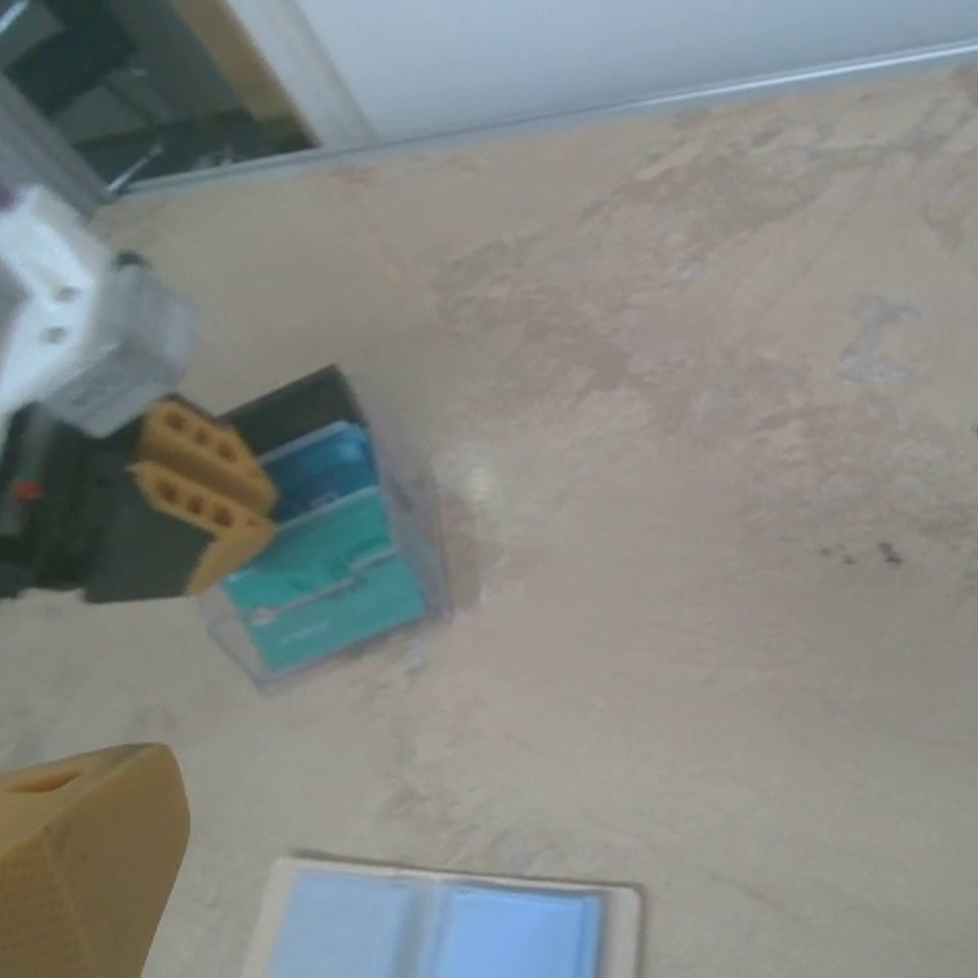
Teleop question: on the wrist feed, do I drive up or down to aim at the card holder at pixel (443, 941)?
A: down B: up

A

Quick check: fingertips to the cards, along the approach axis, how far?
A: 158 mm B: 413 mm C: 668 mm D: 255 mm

D

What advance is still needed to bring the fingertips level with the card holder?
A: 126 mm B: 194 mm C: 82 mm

A

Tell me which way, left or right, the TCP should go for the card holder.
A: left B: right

A

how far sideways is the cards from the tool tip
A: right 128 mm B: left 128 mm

B

